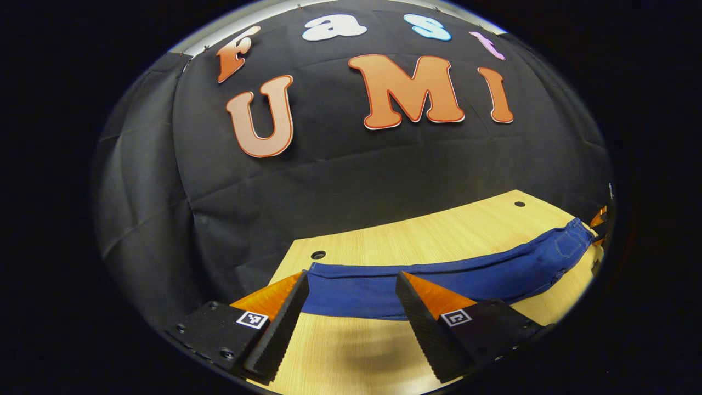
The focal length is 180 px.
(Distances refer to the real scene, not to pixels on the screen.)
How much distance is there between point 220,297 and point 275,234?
1.539 ft

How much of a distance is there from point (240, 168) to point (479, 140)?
0.903 meters

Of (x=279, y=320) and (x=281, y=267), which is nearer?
(x=279, y=320)

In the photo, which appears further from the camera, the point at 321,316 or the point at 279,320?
the point at 321,316

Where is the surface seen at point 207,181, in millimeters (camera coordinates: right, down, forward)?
(-576, -84, 530)

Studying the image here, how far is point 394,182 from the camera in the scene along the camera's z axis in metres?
0.593

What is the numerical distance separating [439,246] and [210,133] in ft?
3.130

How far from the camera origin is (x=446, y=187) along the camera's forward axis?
596mm

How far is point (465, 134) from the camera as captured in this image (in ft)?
1.599

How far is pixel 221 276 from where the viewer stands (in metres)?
0.555

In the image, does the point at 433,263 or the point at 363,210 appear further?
the point at 363,210

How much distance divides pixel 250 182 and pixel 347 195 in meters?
0.371

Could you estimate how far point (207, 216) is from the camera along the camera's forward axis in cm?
54.9

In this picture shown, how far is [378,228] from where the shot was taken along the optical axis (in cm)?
67.1

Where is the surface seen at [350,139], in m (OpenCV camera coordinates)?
(-0.001, -0.220, 0.523)

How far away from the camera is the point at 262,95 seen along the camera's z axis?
0.449m

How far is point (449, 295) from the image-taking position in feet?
0.293
